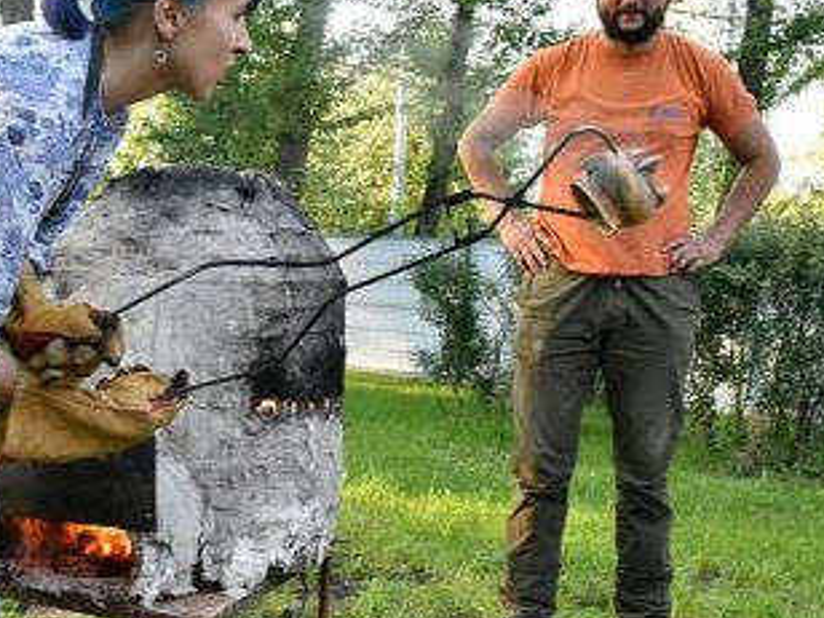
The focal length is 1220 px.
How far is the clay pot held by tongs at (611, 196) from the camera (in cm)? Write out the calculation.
Edge pixels: (571, 193), (663, 193)
True size ~ 19.7 cm
Size in pixels = 663 - 571 = 92 px
Depth = focal length * true size / size in pixels = 1220 * 19.7 / 92 = 261.2 cm
